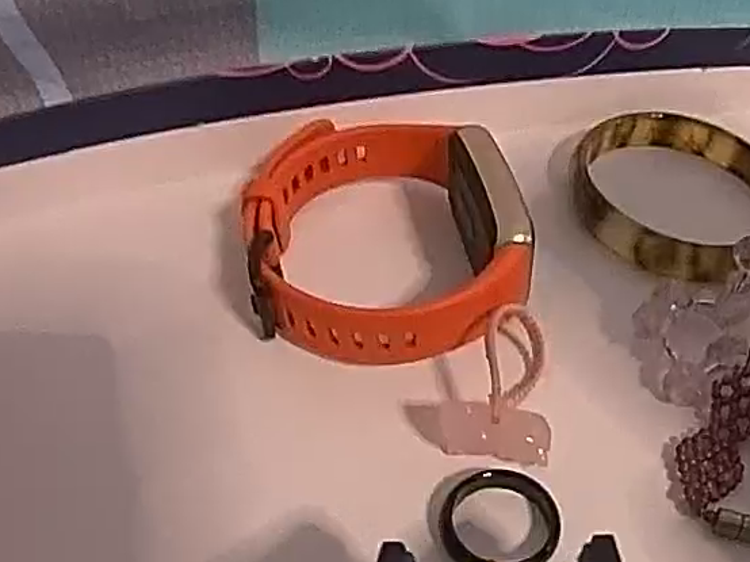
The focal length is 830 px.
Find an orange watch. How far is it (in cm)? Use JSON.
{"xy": [324, 155], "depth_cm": 19.7}
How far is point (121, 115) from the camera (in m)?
0.187
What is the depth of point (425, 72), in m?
0.210
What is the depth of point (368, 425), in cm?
16.4
